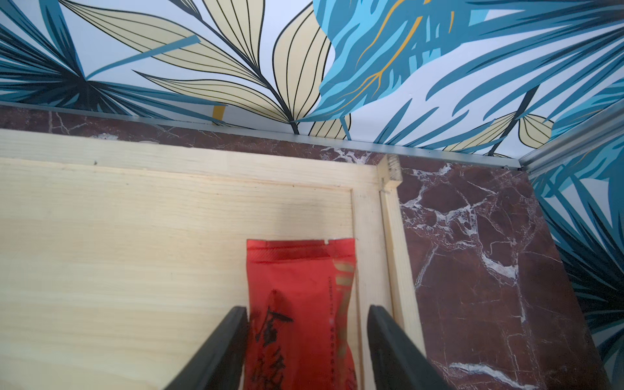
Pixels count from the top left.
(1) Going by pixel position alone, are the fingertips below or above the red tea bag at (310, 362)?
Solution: above
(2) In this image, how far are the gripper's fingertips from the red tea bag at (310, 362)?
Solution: about 16 mm
